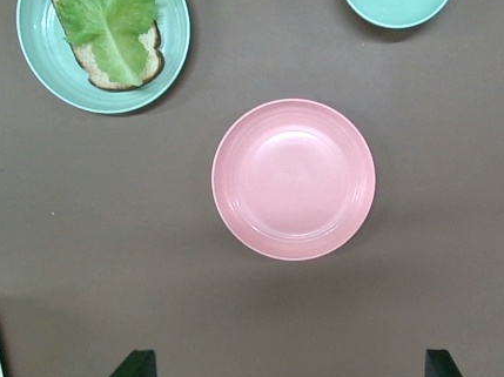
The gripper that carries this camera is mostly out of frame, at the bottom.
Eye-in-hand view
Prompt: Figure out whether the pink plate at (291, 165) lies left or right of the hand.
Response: left

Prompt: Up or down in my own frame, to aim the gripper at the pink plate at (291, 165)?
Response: up

